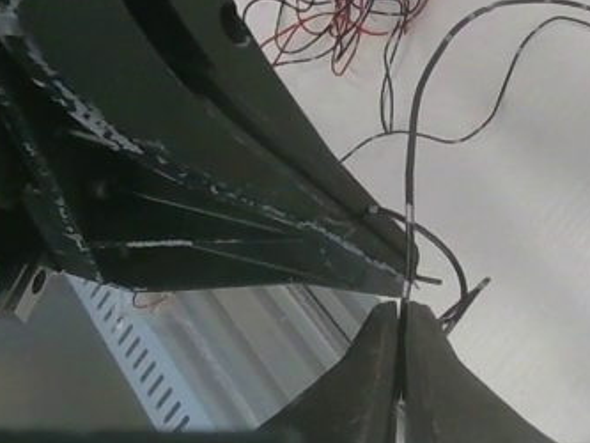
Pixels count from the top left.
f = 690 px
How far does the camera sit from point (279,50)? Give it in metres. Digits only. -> 0.431
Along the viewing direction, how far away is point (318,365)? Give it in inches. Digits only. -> 14.8
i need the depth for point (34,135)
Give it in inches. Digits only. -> 4.9
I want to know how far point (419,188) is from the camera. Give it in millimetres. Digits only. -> 356
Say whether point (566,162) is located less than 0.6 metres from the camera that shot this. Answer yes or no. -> yes
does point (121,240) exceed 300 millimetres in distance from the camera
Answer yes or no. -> no
